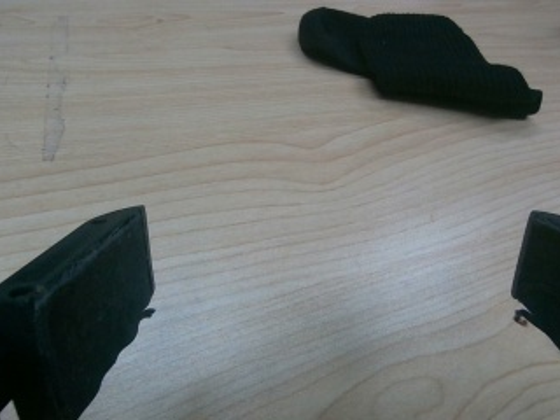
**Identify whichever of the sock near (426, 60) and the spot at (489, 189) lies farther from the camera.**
sock near (426, 60)

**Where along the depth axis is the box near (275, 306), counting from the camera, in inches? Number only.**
not in view

